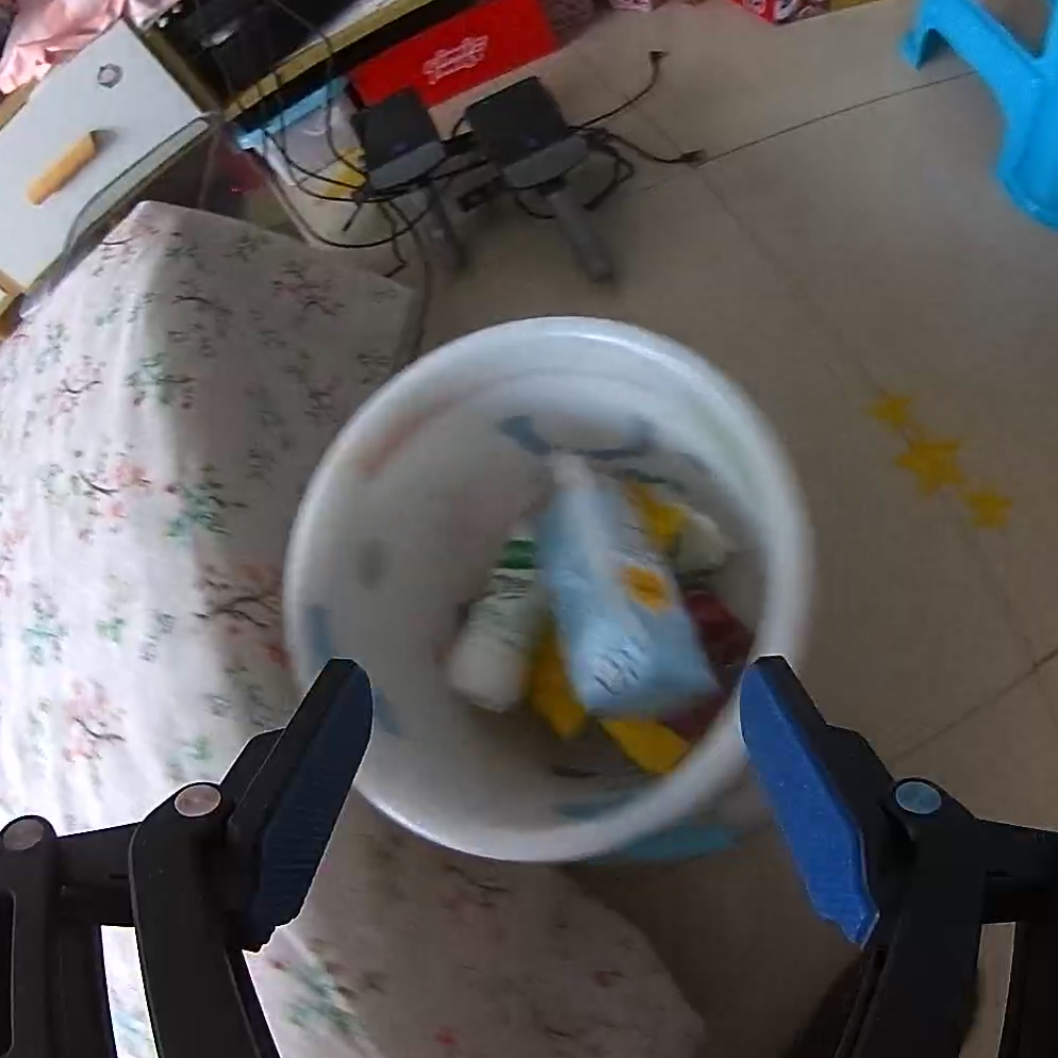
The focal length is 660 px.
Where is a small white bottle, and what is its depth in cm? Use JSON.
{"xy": [496, 635], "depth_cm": 31.0}
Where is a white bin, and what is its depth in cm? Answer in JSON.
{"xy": [342, 518], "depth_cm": 25.5}
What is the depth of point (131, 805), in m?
0.210
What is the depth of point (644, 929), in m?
0.421
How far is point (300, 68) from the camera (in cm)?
62.4
